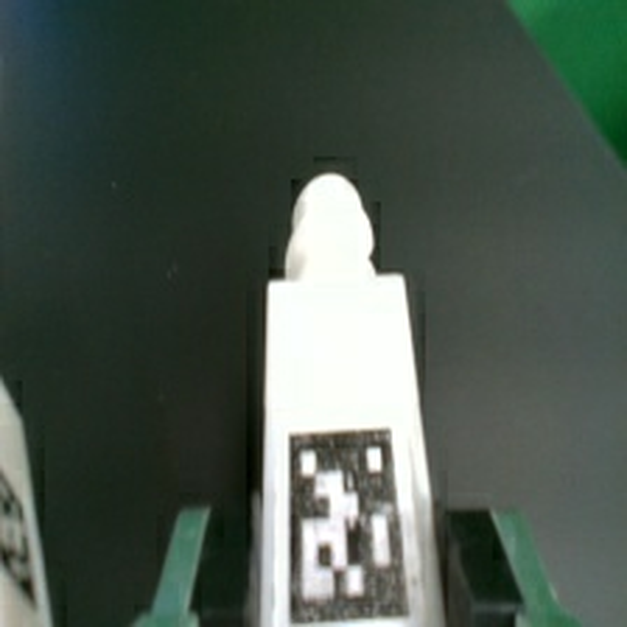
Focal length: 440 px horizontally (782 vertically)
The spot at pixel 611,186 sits 18 centimeters from the camera.
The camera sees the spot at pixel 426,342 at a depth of 15 centimeters.
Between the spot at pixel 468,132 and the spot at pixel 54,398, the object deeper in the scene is the spot at pixel 468,132.
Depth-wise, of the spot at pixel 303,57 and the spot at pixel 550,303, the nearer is the spot at pixel 550,303.
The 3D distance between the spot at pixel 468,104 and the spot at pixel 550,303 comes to 7 centimeters.
